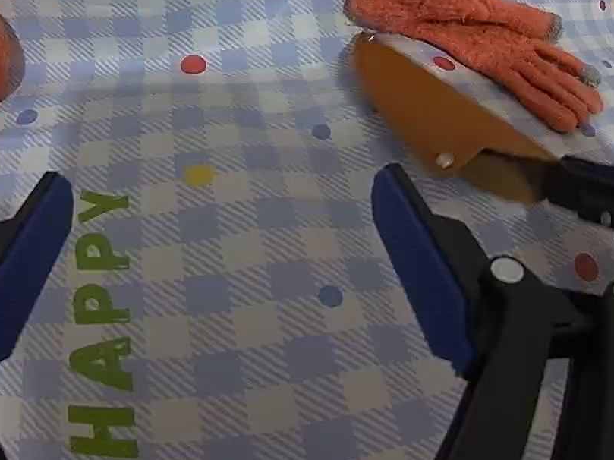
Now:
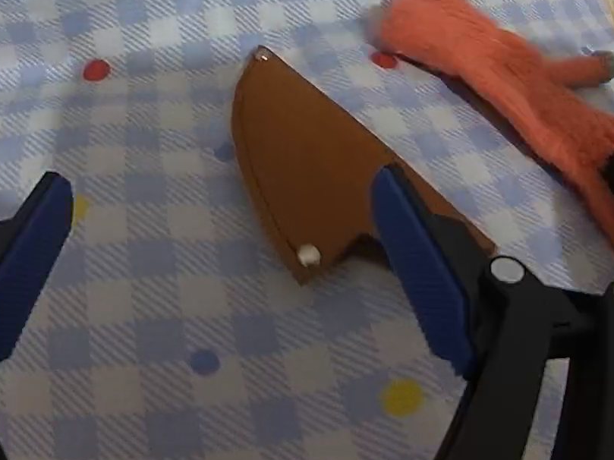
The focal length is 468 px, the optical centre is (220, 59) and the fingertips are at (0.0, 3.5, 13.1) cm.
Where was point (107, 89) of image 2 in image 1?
[208, 81]
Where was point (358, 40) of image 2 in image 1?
[420, 46]
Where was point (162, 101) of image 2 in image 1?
[259, 91]
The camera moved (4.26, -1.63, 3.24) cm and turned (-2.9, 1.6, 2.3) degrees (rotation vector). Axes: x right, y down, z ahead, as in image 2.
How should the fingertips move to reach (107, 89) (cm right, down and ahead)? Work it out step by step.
In image 1: (208, 81)
Lens distortion: small
Corrected for the turn = (208, 81) rotated by (2.9, -1.6, -2.3) degrees = (195, 58)
Parallax in x = 195 - 107 = 88 px
Pixels from centre = 195 - 220 = -25 px
Depth = (focal length × move right - pixels from centre × move ahead) / parallax = (468 × 4.26 - (-25) × 3.24) / 88 = (1993.68 - (-81)) / 88 = 2074.68 / 88 = 23.6 cm
Right of the camera ≈ -5.8 cm
Down from the camera ≈ 1.6 cm
Offset = (right, down, depth) - fingertips = (-5.8, 1.6, 23.6) - (0.0, 3.5, 13.1) = (-5.8, -1.9, 10.5) cm
Between the fingers? no
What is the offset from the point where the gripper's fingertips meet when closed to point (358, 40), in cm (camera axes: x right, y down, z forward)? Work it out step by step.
In image 1: (420, 46)
Lens distortion: too large to triangulate
Depth by eye ≈ 24.0 cm
Right of the camera ≈ 7.3 cm
Down from the camera ≈ -1.0 cm
Offset = (right, down, depth) - fingertips = (7.3, -1.0, 24.0) - (0.0, 3.5, 13.1) = (7.3, -4.5, 10.9) cm
Between the fingers? no
